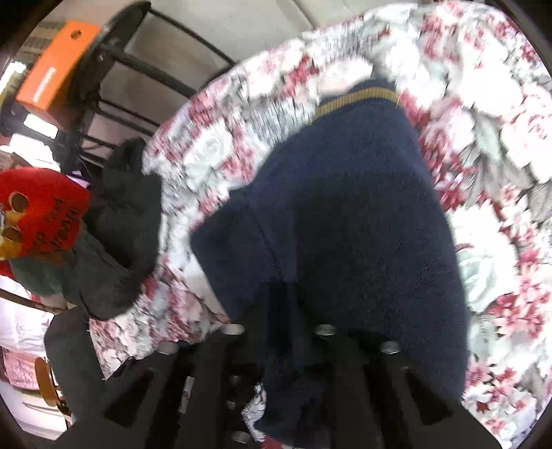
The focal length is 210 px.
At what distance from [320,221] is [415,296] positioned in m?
0.069

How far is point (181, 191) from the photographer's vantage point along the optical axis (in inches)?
10.58

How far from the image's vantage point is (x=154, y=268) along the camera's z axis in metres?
0.281

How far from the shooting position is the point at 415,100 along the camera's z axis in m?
0.110

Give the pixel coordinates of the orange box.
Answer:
[55,66]

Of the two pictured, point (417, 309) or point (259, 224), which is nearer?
point (417, 309)

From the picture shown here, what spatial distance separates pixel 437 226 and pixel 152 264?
1.096 feet

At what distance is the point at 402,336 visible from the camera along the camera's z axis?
88 millimetres

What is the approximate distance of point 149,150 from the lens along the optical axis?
1.091 ft

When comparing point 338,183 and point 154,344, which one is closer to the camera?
point 338,183

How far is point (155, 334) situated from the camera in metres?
0.266

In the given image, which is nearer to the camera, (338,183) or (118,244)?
(338,183)

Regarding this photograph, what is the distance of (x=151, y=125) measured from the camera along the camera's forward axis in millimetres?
733

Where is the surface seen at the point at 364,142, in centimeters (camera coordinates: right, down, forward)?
(5.1, -5.3, 11.2)

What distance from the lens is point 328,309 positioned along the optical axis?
0.114 metres

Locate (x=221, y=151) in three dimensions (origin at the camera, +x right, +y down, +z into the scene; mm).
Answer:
(-69, -95, 231)

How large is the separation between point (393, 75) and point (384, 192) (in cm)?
10.5

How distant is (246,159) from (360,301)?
0.171 metres
